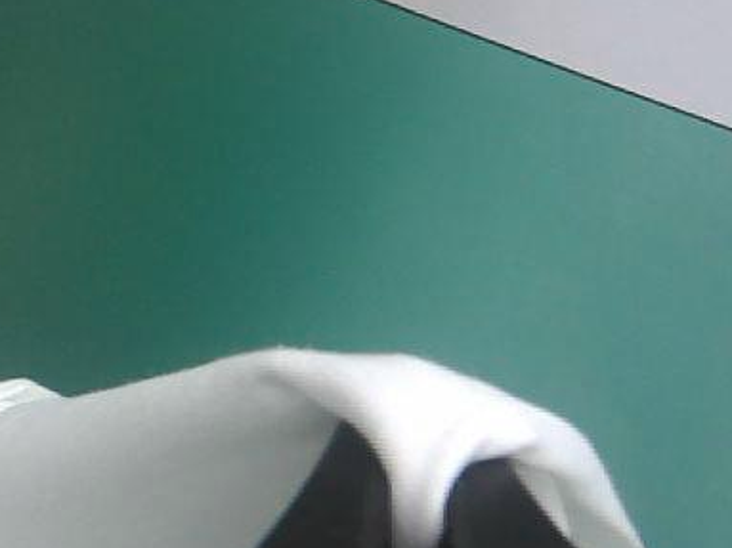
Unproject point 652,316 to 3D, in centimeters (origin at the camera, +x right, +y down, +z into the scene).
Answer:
(11.4, 1.7, 37.4)

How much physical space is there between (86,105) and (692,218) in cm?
26.2

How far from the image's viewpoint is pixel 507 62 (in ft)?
1.419

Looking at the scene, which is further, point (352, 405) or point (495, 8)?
point (495, 8)

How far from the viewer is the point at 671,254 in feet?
1.272

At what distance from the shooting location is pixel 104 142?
0.399 meters

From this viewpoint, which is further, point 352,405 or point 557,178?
point 557,178

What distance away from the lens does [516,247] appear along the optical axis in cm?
38.5

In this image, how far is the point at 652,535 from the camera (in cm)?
33.4

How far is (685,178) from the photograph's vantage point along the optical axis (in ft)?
1.331

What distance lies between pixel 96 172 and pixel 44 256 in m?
0.042

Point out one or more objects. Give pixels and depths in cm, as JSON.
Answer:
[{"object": "T-shirt", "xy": [436, 409], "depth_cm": 11.1}]

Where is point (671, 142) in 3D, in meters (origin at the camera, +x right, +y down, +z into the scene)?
(0.136, -0.059, 0.415)

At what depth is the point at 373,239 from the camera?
384 mm

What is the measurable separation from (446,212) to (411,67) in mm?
79

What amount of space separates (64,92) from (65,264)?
3.33 inches

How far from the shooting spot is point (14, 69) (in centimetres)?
41.3
